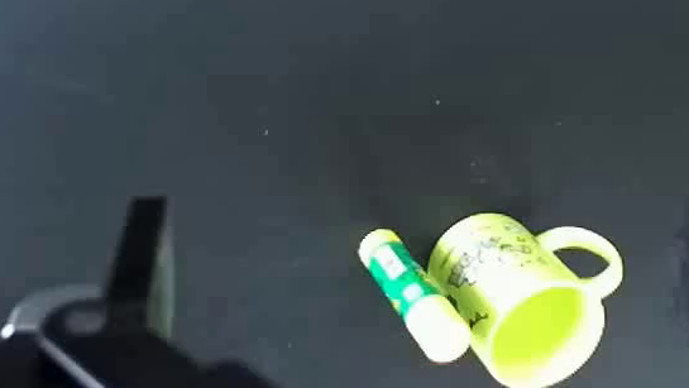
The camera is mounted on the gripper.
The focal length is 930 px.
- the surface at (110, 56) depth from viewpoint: 21.2 inches.
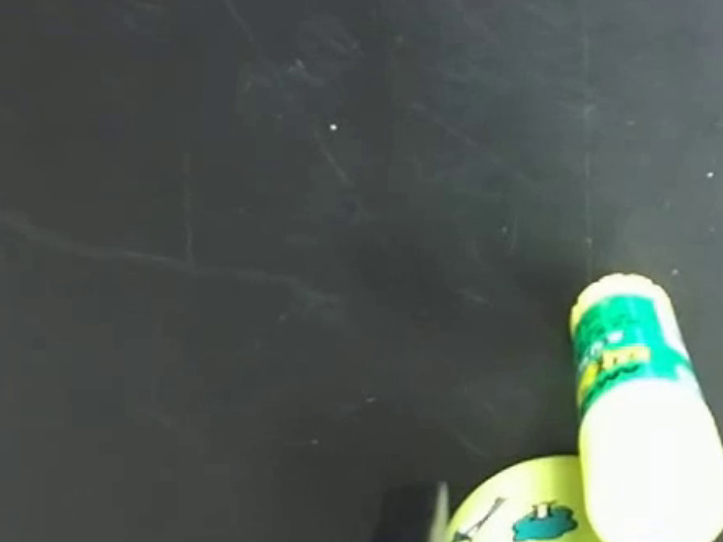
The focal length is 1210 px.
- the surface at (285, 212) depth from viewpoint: 13.6 inches.
